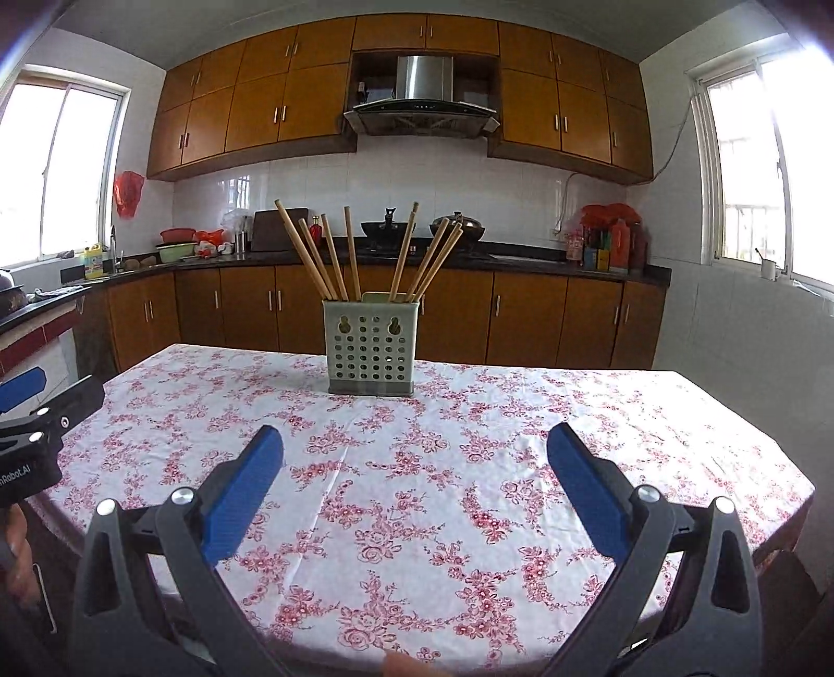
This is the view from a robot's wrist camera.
From the image, the width of the perforated utensil holder is estimated at 12.6 centimetres.
The depth of the perforated utensil holder is 43.9 centimetres.
Of the chopstick at [404, 250] and the cloth at [418, 525], the lower depth value goes to the cloth.
